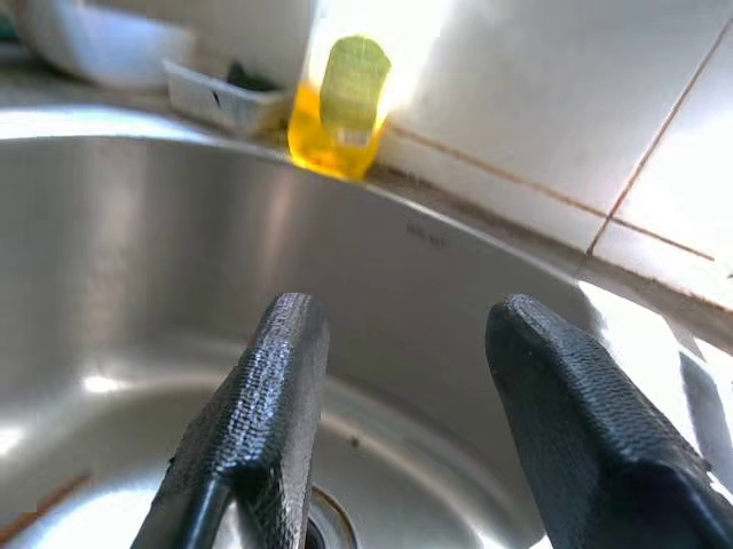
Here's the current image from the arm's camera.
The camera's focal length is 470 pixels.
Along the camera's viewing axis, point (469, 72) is 35 centimetres out.
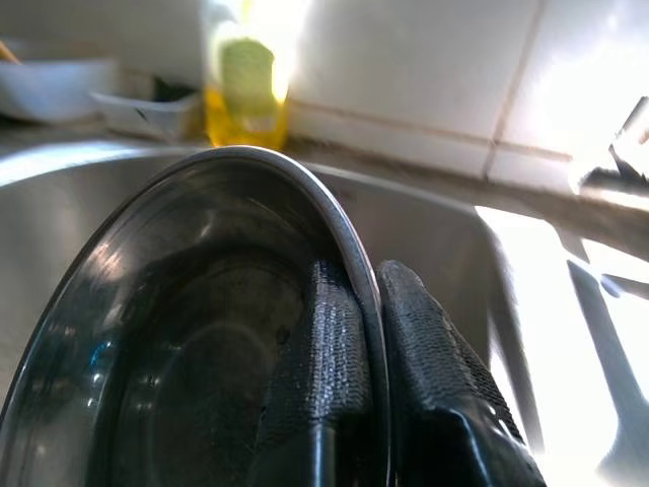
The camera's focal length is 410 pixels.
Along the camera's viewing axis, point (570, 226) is 31 centimetres out.
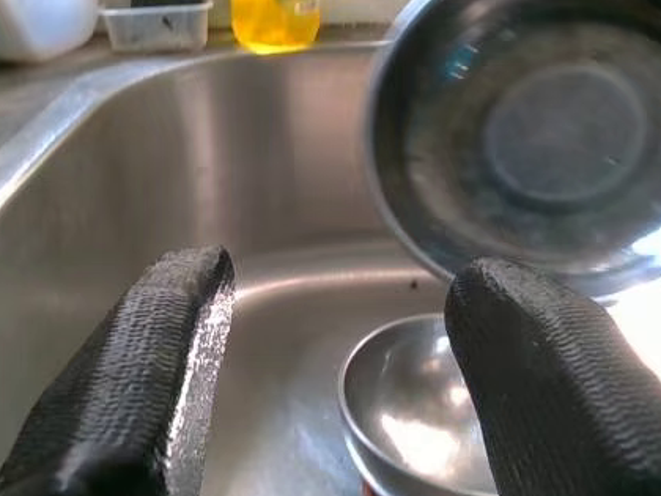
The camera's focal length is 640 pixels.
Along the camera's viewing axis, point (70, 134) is 32 centimetres out.
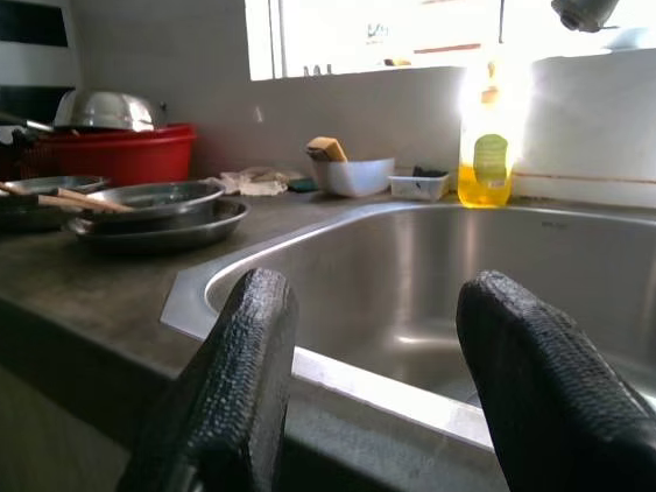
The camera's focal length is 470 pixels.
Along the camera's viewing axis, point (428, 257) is 63 centimetres out.
